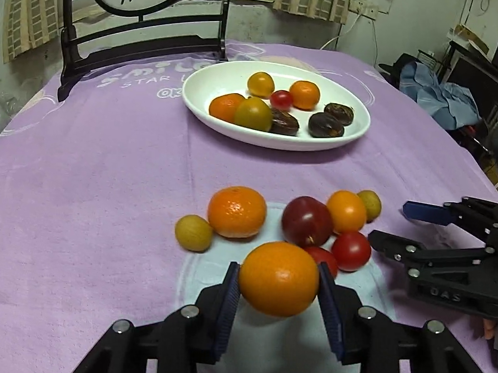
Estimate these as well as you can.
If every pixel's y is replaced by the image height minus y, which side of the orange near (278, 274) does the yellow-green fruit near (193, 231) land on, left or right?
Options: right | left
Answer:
left
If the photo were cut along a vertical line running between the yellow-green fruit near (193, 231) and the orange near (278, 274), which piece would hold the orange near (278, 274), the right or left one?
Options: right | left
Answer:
right
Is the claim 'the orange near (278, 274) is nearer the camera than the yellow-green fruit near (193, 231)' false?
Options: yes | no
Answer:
no
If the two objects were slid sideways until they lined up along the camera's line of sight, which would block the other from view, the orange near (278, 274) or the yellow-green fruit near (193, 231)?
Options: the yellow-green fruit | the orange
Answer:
the orange
